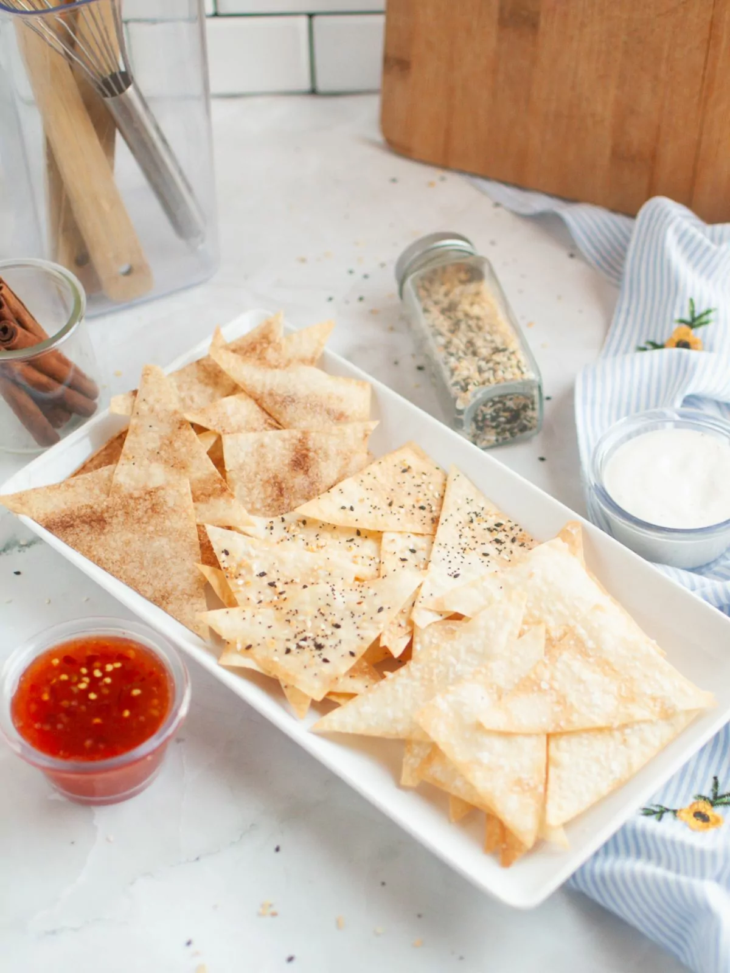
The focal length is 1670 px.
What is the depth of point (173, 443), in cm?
76.0
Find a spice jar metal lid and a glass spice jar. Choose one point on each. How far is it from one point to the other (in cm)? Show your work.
Spice jar metal lid: at (427, 252), depth ≈ 86.3 cm
Glass spice jar: at (469, 340), depth ≈ 82.9 cm
Difference across the image ≈ 5.2 cm
Depth difference = 86.3 − 82.9 = 3.4 cm
Straight-line distance = √(difference across the image² + depth difference²) = √(5.2² + 3.4²) = 6.2 cm
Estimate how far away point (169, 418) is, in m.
0.76
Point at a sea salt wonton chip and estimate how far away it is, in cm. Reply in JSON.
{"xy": [594, 685], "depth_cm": 67.1}
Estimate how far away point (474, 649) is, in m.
0.68
